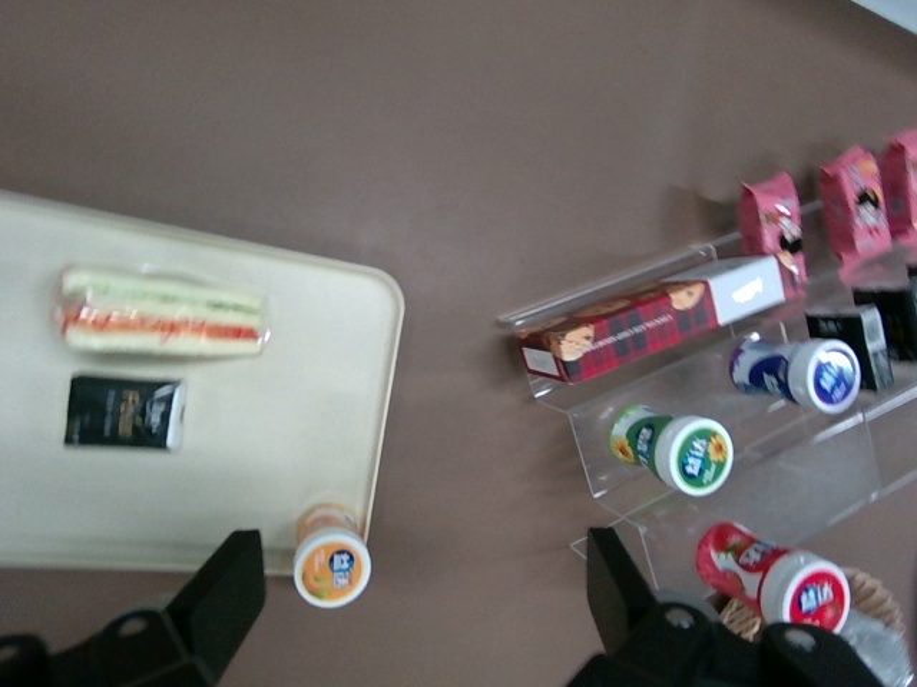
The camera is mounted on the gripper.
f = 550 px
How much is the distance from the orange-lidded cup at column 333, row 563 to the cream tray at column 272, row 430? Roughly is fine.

0.13m.

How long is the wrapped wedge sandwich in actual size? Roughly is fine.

0.14m.

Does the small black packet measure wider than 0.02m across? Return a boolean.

True

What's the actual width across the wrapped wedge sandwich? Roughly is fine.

0.06m.

